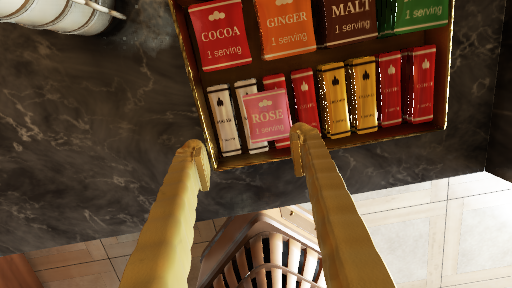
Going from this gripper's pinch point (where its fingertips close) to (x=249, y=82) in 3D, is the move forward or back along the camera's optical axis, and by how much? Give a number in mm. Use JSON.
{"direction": "forward", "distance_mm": 92}

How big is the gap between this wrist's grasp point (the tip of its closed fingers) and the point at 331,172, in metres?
0.107

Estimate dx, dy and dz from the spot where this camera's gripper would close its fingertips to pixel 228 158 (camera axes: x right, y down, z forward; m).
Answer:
(-0.038, 0.016, 0.157)

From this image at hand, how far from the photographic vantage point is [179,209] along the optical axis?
0.127m

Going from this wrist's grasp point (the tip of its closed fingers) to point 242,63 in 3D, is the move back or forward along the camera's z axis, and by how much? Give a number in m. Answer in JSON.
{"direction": "forward", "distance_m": 0.076}

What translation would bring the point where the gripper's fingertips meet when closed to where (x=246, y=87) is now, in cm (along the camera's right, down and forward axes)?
(-0.6, -8.5, 9.3)

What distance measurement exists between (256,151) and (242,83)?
10.0cm

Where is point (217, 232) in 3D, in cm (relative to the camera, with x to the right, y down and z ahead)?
(-20.5, 47.2, 127.9)

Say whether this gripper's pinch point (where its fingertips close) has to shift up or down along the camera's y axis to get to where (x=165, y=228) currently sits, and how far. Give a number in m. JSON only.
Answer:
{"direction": "down", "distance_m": 0.031}

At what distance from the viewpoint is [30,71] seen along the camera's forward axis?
358 mm

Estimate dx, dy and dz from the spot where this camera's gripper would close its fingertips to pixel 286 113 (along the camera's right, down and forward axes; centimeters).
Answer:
(4.9, -5.0, 9.8)

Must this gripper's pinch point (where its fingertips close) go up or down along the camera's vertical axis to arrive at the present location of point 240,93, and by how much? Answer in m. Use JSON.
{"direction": "up", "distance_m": 0.077}

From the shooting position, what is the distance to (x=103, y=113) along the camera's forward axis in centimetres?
38.0

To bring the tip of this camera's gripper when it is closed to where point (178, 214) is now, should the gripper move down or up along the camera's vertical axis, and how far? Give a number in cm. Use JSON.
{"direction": "down", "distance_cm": 2.8}

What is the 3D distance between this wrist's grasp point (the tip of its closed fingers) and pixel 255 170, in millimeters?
188

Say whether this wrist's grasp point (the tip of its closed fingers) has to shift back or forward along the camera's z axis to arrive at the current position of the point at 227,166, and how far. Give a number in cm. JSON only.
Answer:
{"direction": "forward", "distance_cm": 12.7}

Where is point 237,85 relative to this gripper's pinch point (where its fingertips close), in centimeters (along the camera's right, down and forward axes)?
(-1.8, -8.8, 9.3)

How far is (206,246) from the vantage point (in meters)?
1.313
